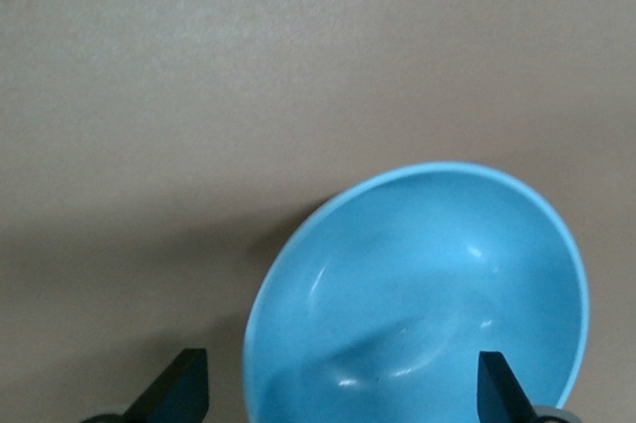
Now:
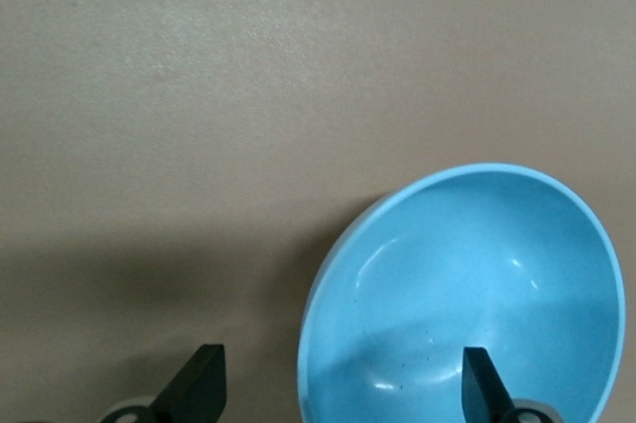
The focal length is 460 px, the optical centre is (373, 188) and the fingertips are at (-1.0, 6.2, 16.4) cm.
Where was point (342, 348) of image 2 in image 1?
[297, 351]
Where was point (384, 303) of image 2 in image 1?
[347, 298]
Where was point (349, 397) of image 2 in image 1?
[312, 398]
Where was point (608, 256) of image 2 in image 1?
[564, 241]
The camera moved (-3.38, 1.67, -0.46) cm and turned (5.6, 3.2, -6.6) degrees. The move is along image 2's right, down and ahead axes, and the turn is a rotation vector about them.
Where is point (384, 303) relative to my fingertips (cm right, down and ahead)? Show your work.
Same point in image 1: (347, 298)
Lens distortion: small
With the camera's turn undone = (347, 298) rotated by (-5.6, -3.2, 6.6) degrees = (304, 342)
Shift in x = 304 - 384 = -80 px
Pixels from centre = 304 - 373 = -69 px
Depth = (focal length × move right - pixels from centre × move ahead) / shift = (460 × (-3.38) - (-69) × (-0.46)) / (-80) = (-1554.8 - 31.74) / (-80) = -1586.54 / (-80) = 19.8 cm
Right of the camera = (x - centre x) × depth / focal length = (384 - 373) × 19.8 / 460 = 0.5 cm
Down from the camera = (y - centre y) × depth / focal length = (303 - 188) × 19.8 / 460 = 5.0 cm
Offset = (right, down, depth) - fingertips = (0.5, 5.0, 19.8) - (-1.0, 6.2, 16.4) = (1.5, -1.2, 3.4) cm
Would closing now pinch that exact spot? no
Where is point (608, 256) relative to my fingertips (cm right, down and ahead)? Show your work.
Same point in image 1: (564, 241)
Lens distortion: small
With the camera's turn undone = (564, 241) rotated by (-5.6, -3.2, 6.6) degrees = (528, 306)
Shift in x = 528 - 608 = -80 px
Pixels from centre = 528 - 373 = 155 px
Depth = (focal length × move right - pixels from centre × move ahead) / shift = (460 × (-3.38) - 155 × (-0.46)) / (-80) = (-1554.8 - (-71.3)) / (-80) = -1483.5 / (-80) = 18.5 cm
Right of the camera = (x - centre x) × depth / focal length = (608 - 373) × 18.5 / 460 = 9.5 cm
Down from the camera = (y - centre y) × depth / focal length = (256 - 188) × 18.5 / 460 = 2.7 cm
Offset = (right, down, depth) - fingertips = (9.5, 2.7, 18.5) - (-1.0, 6.2, 16.4) = (10.5, -3.5, 2.1) cm
Would closing now pinch that exact spot? no
